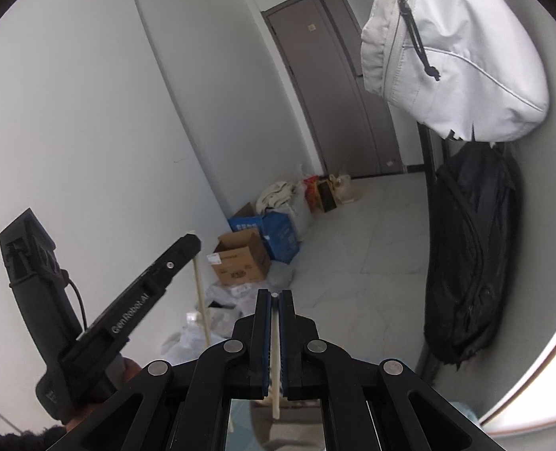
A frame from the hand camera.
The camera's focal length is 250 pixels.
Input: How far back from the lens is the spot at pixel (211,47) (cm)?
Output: I'd say 137.8 centimeters.
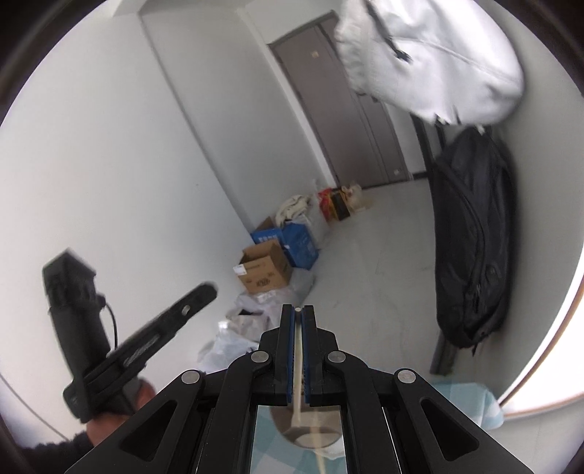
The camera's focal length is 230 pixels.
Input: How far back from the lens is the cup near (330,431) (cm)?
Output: I'd say 21.3 centimeters.
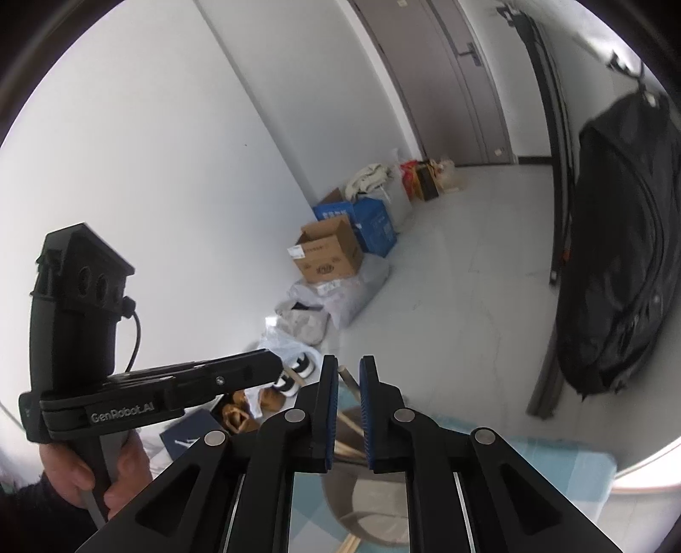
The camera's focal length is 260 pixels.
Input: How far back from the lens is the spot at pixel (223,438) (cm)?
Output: I'd say 6.5 centimeters.
